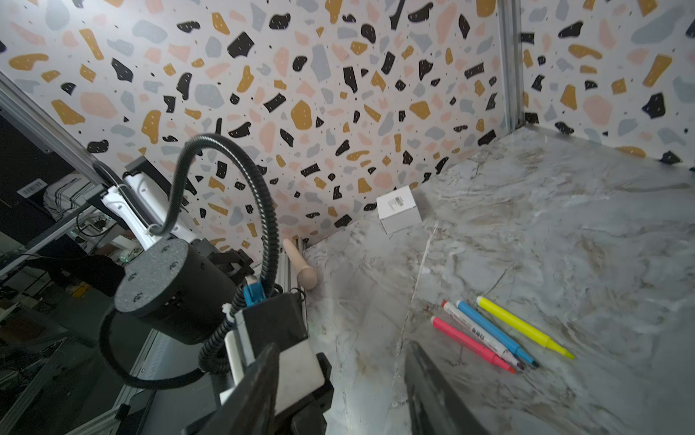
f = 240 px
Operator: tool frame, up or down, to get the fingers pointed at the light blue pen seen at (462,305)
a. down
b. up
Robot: a
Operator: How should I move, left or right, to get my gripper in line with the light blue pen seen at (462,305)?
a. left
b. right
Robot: b
